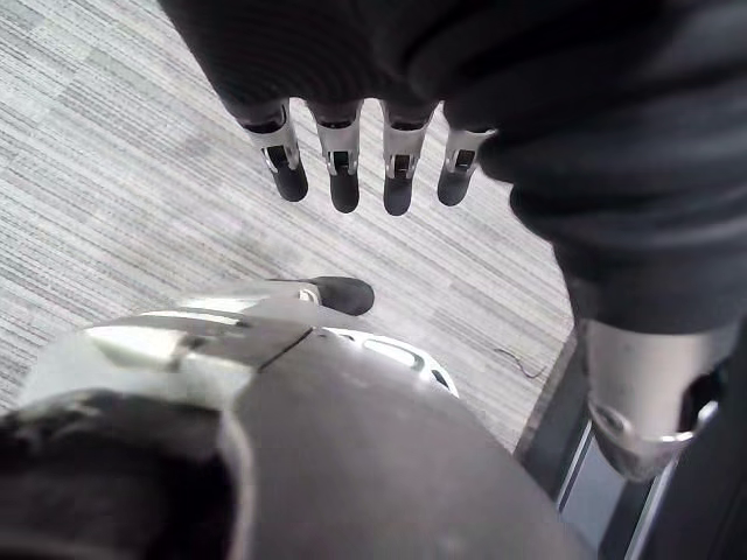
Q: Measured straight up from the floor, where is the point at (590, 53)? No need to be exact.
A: Approximately 53 cm
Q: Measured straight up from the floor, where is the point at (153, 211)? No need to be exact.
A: Approximately 0 cm
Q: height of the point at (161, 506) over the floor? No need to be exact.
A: Approximately 50 cm
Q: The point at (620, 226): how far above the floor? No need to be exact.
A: Approximately 52 cm
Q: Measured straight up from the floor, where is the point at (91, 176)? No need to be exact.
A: Approximately 0 cm
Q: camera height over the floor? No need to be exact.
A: Approximately 57 cm
